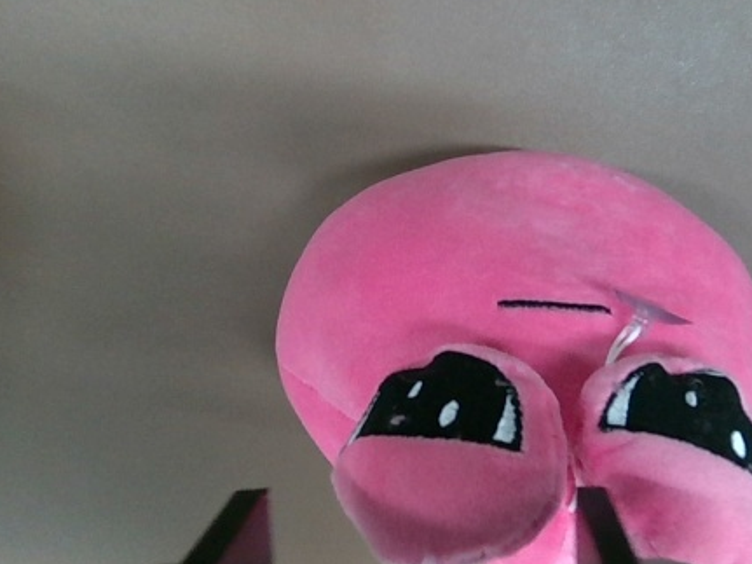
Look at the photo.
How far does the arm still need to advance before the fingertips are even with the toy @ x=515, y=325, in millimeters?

Roughly 45 mm ahead of the tips.

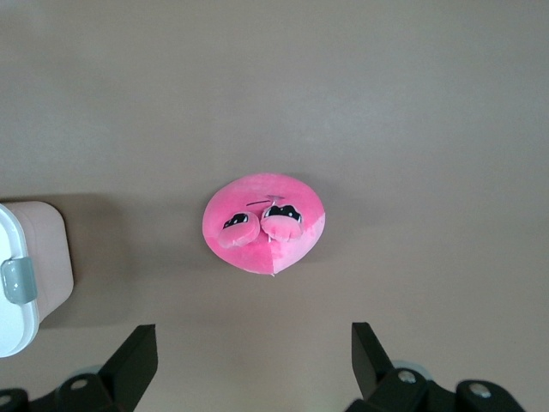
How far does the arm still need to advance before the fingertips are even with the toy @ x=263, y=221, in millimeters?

Roughly 260 mm ahead of the tips.

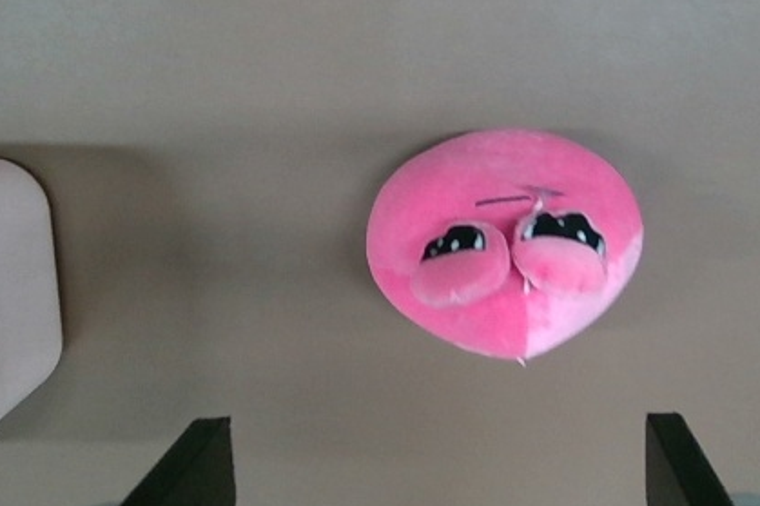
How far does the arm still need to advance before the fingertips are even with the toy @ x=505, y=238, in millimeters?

Roughly 241 mm ahead of the tips.

